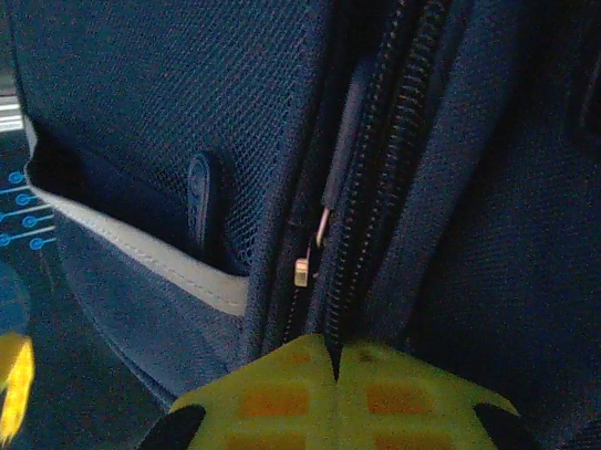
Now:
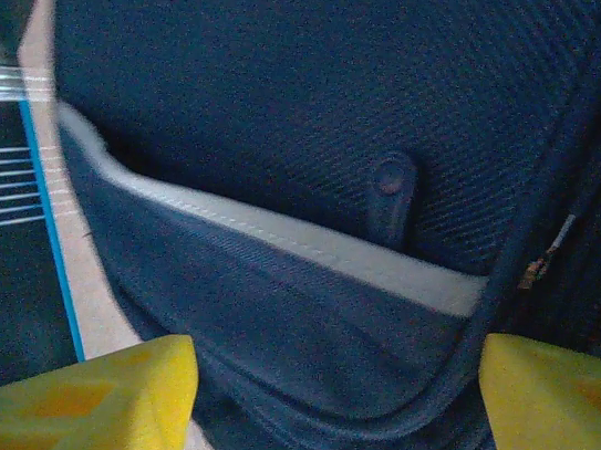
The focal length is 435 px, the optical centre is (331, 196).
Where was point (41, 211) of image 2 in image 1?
hidden
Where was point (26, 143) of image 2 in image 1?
hidden
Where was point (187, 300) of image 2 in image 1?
[116, 306]
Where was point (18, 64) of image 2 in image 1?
hidden
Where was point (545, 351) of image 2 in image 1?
on the gripper
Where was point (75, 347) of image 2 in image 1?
hidden
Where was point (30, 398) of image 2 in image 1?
on the gripper
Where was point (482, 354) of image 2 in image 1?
on the gripper
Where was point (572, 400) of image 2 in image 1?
on the gripper
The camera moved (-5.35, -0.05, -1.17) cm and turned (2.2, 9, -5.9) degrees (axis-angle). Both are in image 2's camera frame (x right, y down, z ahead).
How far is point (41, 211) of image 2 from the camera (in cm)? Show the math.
Same point in image 1: hidden, so can't triangulate
Depth by eye ~ 66.6 cm
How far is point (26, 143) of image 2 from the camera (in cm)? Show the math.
Same point in image 1: hidden, so can't triangulate
Depth by eye ~ 67.1 cm
